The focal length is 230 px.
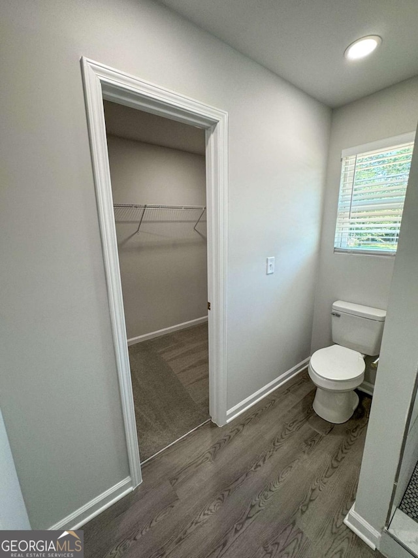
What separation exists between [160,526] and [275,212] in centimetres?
203

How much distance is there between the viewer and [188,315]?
3.50m

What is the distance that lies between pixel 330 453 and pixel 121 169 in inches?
126

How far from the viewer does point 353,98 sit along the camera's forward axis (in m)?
1.81

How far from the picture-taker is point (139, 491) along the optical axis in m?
1.35

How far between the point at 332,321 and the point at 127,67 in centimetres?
230

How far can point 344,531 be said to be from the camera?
114cm

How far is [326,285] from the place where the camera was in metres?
2.23

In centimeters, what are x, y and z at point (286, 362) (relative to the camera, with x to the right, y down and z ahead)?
(76, 81, 221)

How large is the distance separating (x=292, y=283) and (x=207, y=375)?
128cm

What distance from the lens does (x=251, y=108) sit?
1432 millimetres

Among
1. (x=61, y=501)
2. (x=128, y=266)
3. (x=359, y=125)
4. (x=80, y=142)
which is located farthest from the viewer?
(x=128, y=266)

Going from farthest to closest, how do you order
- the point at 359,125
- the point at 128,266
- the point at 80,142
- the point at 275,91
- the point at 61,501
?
the point at 128,266 > the point at 359,125 > the point at 275,91 > the point at 61,501 > the point at 80,142

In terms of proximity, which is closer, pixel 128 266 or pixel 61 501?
pixel 61 501

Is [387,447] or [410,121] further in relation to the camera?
[410,121]

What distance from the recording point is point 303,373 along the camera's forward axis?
2.37 metres

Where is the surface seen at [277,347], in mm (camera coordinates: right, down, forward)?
(624, 624, 2068)

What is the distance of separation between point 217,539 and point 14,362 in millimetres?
1283

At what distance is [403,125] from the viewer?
5.34ft

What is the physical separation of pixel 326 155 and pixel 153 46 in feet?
5.44

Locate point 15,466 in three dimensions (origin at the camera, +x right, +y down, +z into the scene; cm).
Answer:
(-82, 80, 96)

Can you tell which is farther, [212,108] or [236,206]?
[236,206]

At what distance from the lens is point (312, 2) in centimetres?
102
